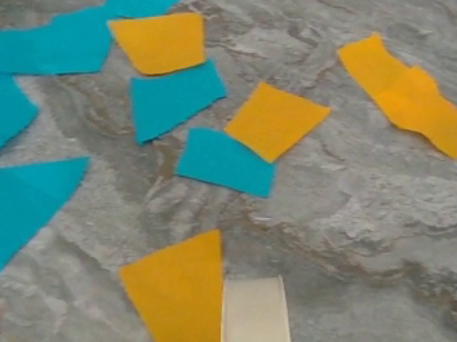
Q1. The paper scraps narrower than 13 centimeters? Yes or no?
A1. yes

Q2. Identify the direction, left or right, in which the paper scraps must move to be horizontally centred in the picture.
A2. right

